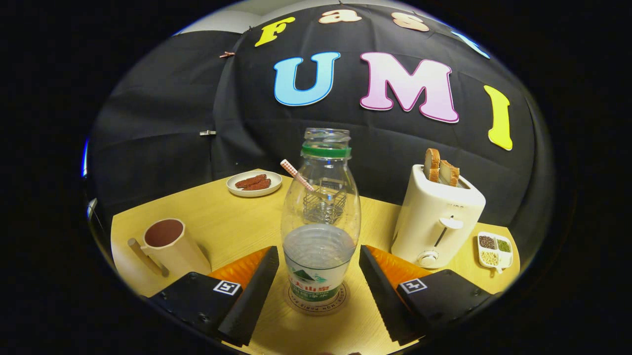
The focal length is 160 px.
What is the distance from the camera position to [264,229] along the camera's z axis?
1.125 ft

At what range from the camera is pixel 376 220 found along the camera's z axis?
15.09 inches

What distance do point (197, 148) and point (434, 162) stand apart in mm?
1174

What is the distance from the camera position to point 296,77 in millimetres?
540

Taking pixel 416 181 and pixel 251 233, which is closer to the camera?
pixel 416 181

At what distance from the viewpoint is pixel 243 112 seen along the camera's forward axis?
762mm

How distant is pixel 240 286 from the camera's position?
6.7 centimetres

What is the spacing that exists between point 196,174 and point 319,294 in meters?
1.117

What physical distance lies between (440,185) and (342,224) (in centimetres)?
17.4

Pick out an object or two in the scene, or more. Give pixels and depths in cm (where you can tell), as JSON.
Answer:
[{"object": "small white plate", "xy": [254, 193], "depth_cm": 48.1}, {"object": "cream cup", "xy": [174, 246]}, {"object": "desk", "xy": [232, 222], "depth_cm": 35.6}, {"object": "checked straw", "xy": [296, 174]}, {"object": "small divided dish", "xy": [495, 249]}, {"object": "bottle", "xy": [320, 222], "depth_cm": 10.1}]

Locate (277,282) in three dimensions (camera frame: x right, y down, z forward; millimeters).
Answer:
(-65, 174, 198)

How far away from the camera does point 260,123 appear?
0.716m

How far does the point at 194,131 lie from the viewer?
0.755 meters

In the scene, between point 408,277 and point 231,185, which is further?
point 231,185

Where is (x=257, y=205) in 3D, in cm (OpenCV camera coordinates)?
(-18.5, 7.2, 45.0)

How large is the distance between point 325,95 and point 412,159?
40.2 cm

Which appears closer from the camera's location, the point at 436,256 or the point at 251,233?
the point at 436,256

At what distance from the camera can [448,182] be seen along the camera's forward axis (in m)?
0.207
